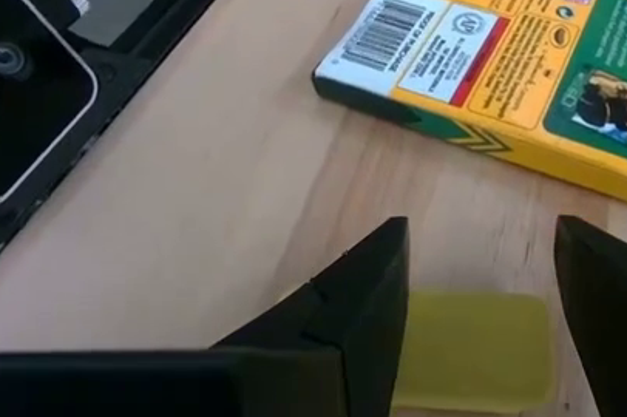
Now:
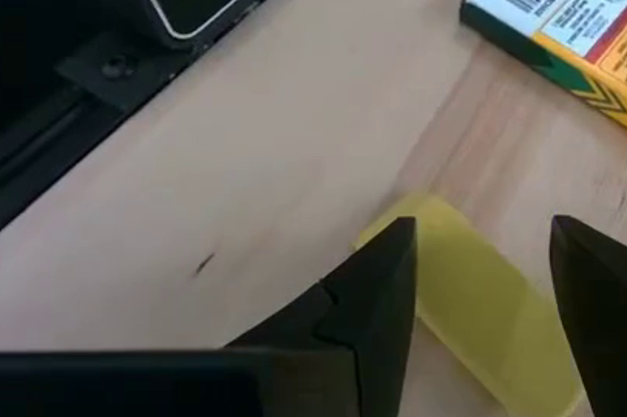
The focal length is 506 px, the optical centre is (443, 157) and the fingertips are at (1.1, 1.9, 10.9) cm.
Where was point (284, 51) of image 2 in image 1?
[130, 181]
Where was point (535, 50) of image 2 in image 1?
[396, 108]
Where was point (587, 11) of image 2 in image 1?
[447, 51]
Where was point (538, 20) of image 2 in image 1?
[394, 76]
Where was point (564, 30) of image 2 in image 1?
[424, 78]
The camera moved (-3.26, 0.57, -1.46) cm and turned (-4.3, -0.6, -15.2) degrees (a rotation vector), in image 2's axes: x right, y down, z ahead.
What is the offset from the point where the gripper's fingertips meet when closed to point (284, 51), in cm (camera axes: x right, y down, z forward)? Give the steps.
Match in image 1: (130, 181)
Lens distortion: small
Without the rotation = (130, 181) rotated by (4.3, 0.6, 15.2) degrees = (145, 61)
Parallax in x = 145 − 284 = -139 px
Pixels from centre = 145 − 443 = -298 px
Depth = (focal length × move right − pixels from centre × move ahead) ÷ parallax = (506 × (-3.26) − (-298) × (-1.46)) ÷ (-139) = (-1649.56 − 435.08) ÷ (-139) = -2084.64 ÷ (-139) = 15.0 cm
Right of the camera = (x − centre x) × depth ÷ focal length = (284 − 443) × 15.0 ÷ 506 = -4.7 cm
Down from the camera = (y − centre y) × depth ÷ focal length = (51 − 157) × 15.0 ÷ 506 = -3.1 cm
Offset = (right, down, depth) − fingertips = (-4.7, -3.1, 15.0) − (1.1, 1.9, 10.9) = (-5.8, -5.0, 4.1) cm
Would closing now pinch that exact spot? no
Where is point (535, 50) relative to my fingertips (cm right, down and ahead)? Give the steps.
Match in image 1: (396, 108)
Lens distortion: small
Without the rotation = (396, 108) rotated by (4.3, 0.6, 15.2) degrees = (420, 60)
Parallax in x = 420 − 535 = -115 px
Pixels from centre = 420 − 443 = -23 px
Depth = (focal length × move right − pixels from centre × move ahead) ÷ parallax = (506 × (-3.26) − (-23) × (-1.46)) ÷ (-115) = (-1649.56 − 33.58) ÷ (-115) = -1683.14 ÷ (-115) = 14.6 cm
Right of the camera = (x − centre x) × depth ÷ focal length = (535 − 443) × 14.6 ÷ 506 = 2.7 cm
Down from the camera = (y − centre y) × depth ÷ focal length = (50 − 157) × 14.6 ÷ 506 = -3.1 cm
Offset = (right, down, depth) − fingertips = (2.7, -3.1, 14.6) − (1.1, 1.9, 10.9) = (1.6, -5.0, 3.7) cm
Would closing now pinch that exact spot? no
